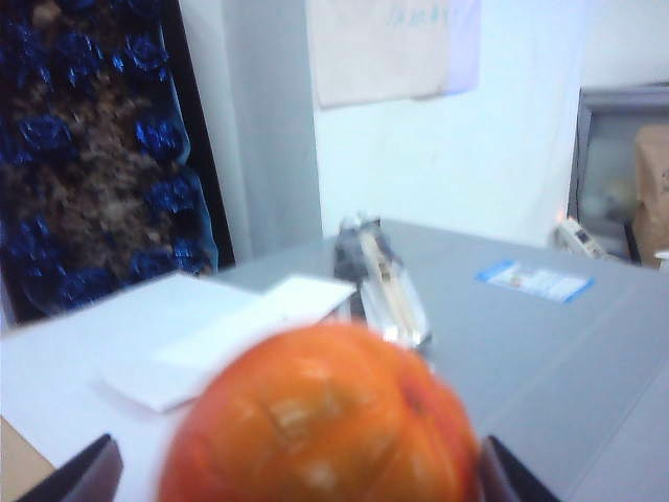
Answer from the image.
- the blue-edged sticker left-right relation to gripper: right
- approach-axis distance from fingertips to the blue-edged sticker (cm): 20.7
